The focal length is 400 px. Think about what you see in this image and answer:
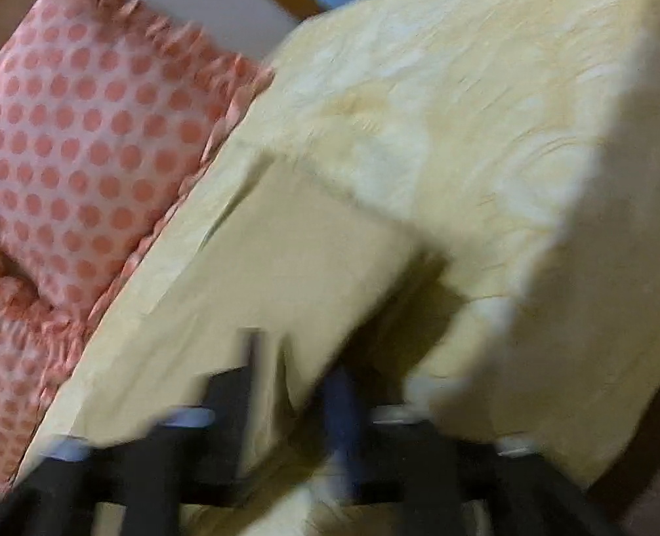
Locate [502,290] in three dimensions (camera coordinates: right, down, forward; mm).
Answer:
(45, 6, 97)

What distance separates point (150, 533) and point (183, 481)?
0.017 meters

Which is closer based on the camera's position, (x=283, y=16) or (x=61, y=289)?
(x=61, y=289)

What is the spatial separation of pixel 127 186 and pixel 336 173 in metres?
0.331

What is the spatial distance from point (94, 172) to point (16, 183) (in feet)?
0.410

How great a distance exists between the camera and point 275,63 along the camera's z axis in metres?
0.452

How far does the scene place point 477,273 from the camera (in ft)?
0.344

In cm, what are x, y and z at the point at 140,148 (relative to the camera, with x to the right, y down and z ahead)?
(-21.5, -13.5, 40.7)

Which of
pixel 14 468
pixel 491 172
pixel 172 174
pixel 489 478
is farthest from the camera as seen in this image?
pixel 14 468

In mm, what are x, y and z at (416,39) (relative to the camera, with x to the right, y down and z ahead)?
(54, -132, 204)

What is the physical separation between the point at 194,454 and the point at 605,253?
0.382ft

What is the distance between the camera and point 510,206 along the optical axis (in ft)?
0.350

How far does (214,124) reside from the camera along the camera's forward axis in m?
0.432

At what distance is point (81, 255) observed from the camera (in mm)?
434

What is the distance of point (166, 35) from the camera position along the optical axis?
44.9 centimetres

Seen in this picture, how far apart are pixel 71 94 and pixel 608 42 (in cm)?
51.5

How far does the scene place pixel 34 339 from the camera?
48.7 cm

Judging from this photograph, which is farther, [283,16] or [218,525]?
[283,16]

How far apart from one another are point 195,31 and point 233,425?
0.538 m

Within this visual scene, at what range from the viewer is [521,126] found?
0.116m

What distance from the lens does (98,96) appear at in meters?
0.386

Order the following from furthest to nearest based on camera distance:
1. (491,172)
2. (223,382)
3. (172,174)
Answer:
(172,174), (491,172), (223,382)

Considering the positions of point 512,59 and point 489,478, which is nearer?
point 489,478
